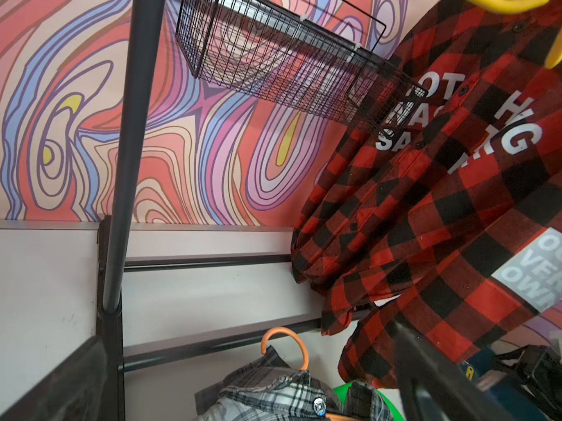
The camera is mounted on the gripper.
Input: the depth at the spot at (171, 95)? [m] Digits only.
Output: 0.467
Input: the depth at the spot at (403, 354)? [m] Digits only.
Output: 0.086
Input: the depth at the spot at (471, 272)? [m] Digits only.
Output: 0.365
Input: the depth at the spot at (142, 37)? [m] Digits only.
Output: 0.187
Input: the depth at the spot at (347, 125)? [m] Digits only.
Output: 0.672
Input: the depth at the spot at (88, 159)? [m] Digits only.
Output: 0.462
